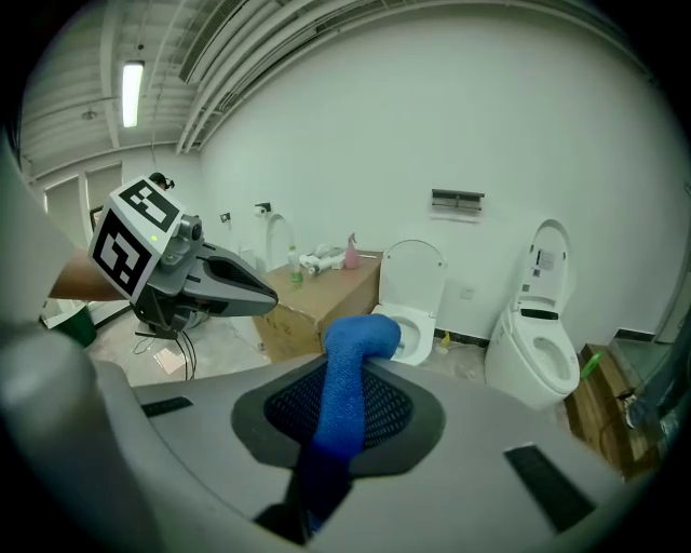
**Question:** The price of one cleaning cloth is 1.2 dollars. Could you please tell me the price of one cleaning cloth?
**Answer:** One cleaning cloth costs 1.2 dollars.

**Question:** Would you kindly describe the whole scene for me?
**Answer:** This is a wide, fisheye view of a white-walled room with exposed pipes and a lit lamp on the ceiling. Two white toilets with raised lids stand near the wall, beside a brown box holding bottles and other items. In the foreground is a grey gripper surface with a blue cloth, and another gripper with square markers is on the left.

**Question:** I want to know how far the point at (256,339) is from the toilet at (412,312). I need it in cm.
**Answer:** 118.6 cm

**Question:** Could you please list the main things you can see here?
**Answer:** I can see two toilets, a cardboard box with bottles on it, a blue cloth, a gripper with black-and-white markers, and a wall-mounted shelf or rack.

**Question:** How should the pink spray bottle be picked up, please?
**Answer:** Gently, upright, keeping clear of the trigger.

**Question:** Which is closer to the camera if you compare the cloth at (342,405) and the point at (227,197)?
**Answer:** the cloth at (342,405)

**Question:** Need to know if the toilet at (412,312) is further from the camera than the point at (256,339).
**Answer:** no

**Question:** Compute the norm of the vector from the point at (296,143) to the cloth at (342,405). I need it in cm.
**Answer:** 178.5 cm

